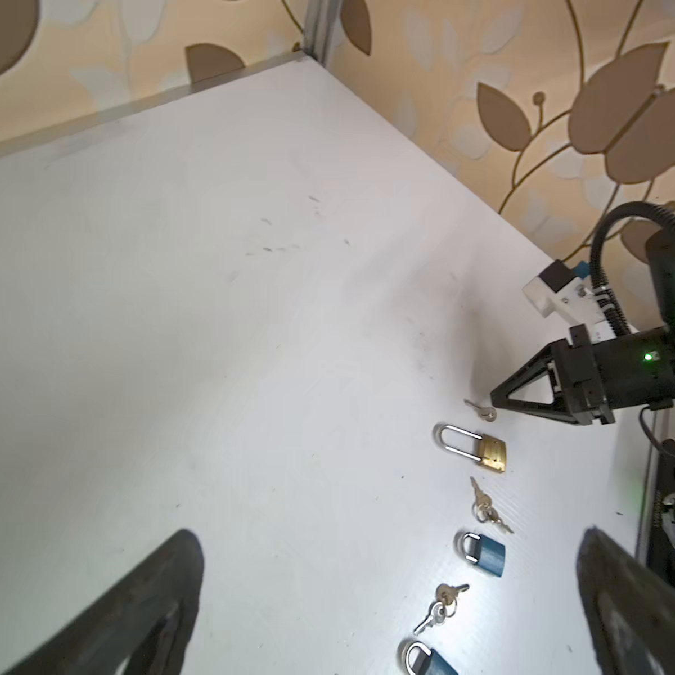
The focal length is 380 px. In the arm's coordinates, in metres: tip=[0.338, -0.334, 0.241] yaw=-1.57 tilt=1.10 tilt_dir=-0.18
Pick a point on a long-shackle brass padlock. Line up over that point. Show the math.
Long-shackle brass padlock: at (473, 448)
Where the gripper would land: (281, 595)
Offset right in the image ≈ 0.170 m
Offset up in the image ≈ 0.116 m
Image right, in the arm's axes = (cos(yaw), sin(yaw)) = (cos(-1.57), sin(-1.57)) = (0.001, -1.000)
Image up, in the arm's axes = (-sin(yaw), cos(yaw)) = (1.000, 0.001)
Move = offset right × image right + offset up × image up = 0.170 × (0.001, -1.000) + 0.116 × (1.000, 0.001) = (0.116, -0.170) m
Goal = tip + move = (0.338, -0.334) + (0.116, -0.170) = (0.454, -0.504) m
Distance to move = √(0.116² + (-0.170)²) = 0.206 m
Lined up already (within 0.02 m)? 0.206 ≥ 0.02, so no
